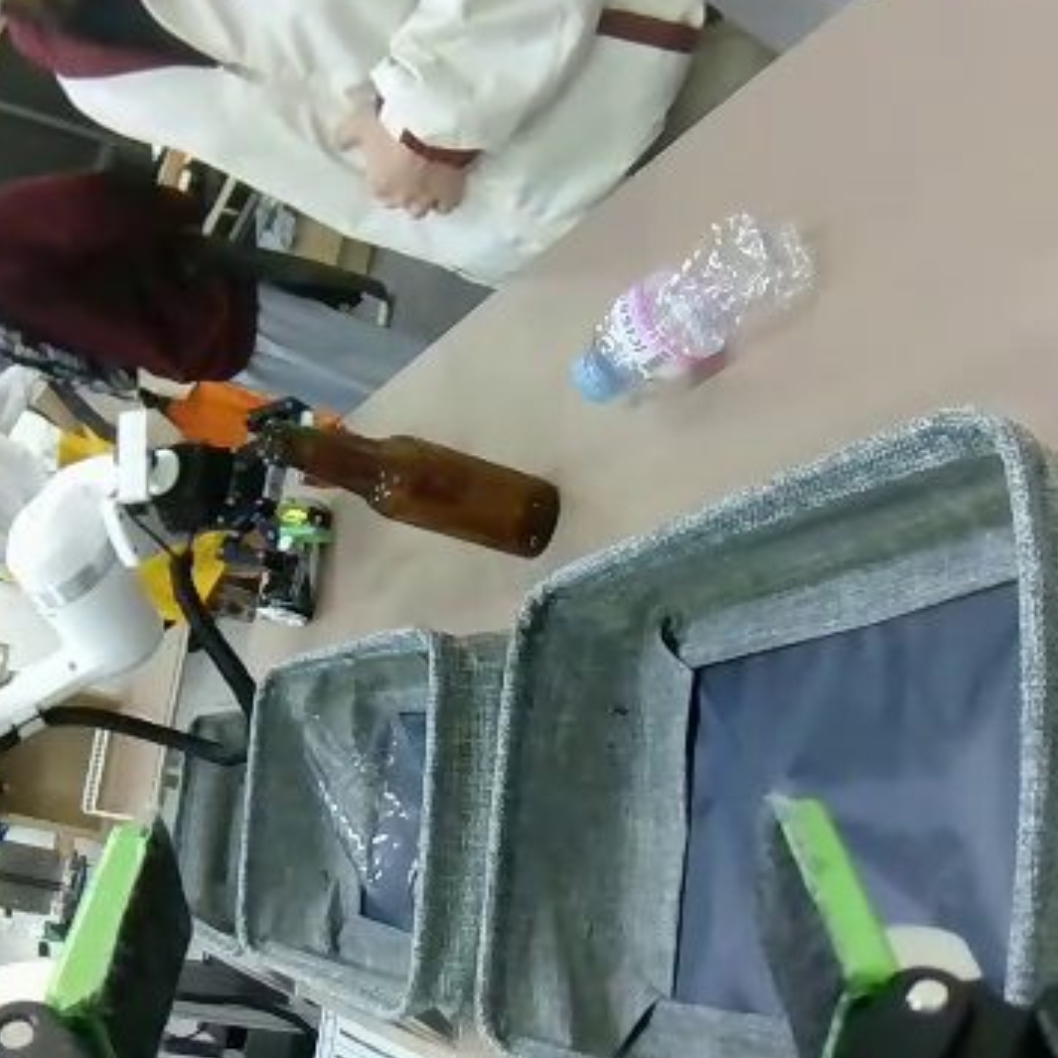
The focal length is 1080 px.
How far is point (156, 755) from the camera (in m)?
2.328
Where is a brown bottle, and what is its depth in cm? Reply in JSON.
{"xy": [427, 487], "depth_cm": 66.2}
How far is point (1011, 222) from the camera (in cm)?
39.7
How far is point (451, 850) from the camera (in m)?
0.563
